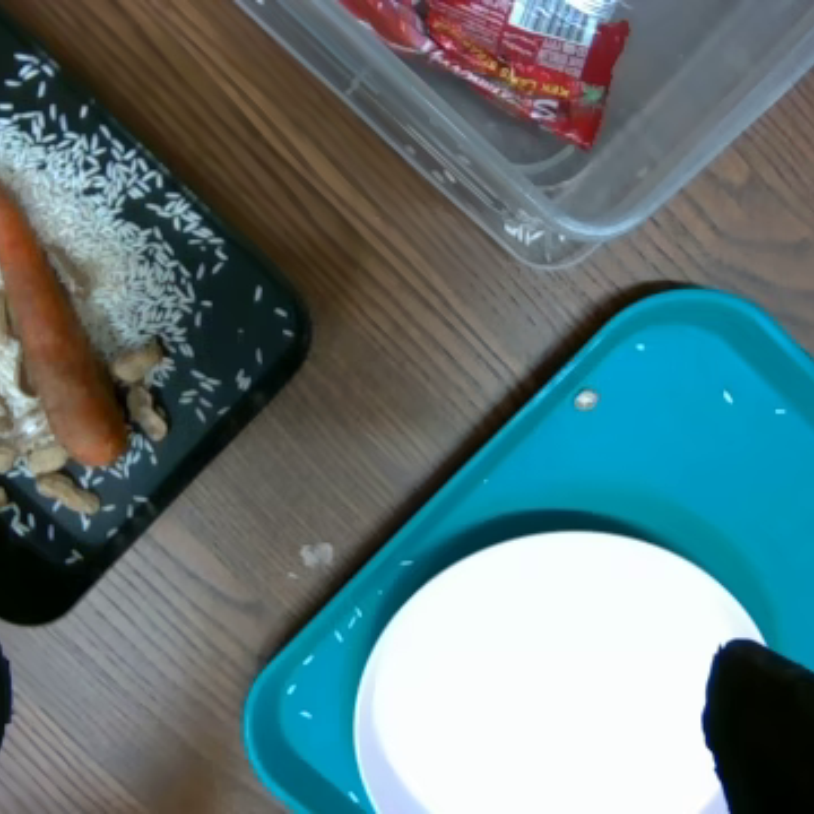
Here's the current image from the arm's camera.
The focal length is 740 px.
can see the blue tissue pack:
No.
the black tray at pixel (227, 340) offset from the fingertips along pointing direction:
23 cm.
